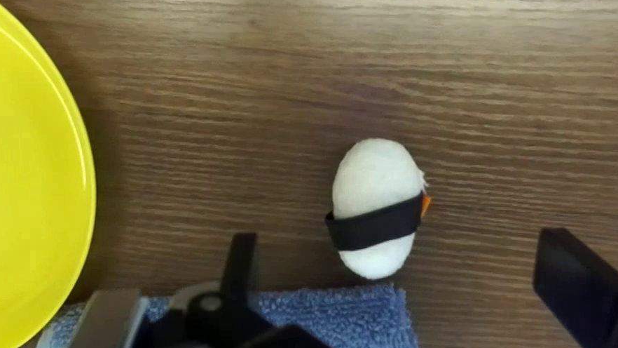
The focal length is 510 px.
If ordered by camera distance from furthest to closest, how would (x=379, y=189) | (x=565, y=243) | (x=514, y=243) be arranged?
(x=514, y=243), (x=379, y=189), (x=565, y=243)

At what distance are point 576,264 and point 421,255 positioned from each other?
0.354 ft

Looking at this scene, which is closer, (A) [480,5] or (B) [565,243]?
(B) [565,243]

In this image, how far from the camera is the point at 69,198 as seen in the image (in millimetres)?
239

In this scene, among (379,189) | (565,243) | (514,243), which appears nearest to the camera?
(565,243)

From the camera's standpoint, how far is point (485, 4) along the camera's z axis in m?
0.22

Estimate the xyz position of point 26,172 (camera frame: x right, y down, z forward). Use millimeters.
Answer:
(-133, 0, 243)

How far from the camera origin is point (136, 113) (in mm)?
241

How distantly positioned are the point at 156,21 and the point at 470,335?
21.0 cm

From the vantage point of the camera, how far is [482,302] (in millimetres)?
247

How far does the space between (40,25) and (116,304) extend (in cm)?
17.8

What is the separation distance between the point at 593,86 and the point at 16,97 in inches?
10.17

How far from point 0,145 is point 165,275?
0.319 feet

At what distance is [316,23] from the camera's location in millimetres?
230

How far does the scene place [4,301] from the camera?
0.831 ft

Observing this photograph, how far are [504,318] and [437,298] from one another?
0.113 feet

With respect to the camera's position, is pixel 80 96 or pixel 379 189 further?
pixel 80 96

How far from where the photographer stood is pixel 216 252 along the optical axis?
25.0 centimetres

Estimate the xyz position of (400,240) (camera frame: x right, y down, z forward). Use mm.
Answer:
(40, 29, 223)

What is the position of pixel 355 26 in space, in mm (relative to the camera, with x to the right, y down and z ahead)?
(21, -65, 229)

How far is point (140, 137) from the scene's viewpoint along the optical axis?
9.55 inches

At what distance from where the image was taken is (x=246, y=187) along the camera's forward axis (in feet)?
0.80

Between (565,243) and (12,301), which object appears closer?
(565,243)
